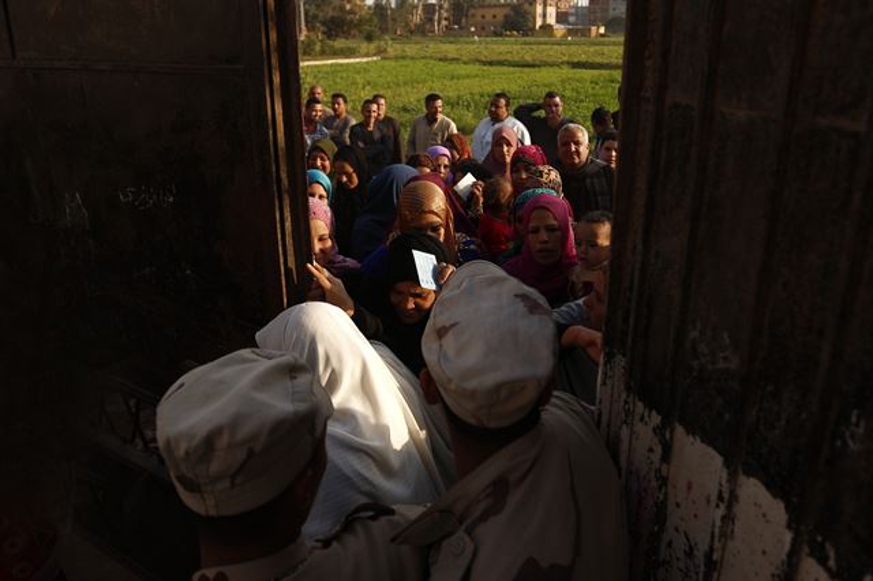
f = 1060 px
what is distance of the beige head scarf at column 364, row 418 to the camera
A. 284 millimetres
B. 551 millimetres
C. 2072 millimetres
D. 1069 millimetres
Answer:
C
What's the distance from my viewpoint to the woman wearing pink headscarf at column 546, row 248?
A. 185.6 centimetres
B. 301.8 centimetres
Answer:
B
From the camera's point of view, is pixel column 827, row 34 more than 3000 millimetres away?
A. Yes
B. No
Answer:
B
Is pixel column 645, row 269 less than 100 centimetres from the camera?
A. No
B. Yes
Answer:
A
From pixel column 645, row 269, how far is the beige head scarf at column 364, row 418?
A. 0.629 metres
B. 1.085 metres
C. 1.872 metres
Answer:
A
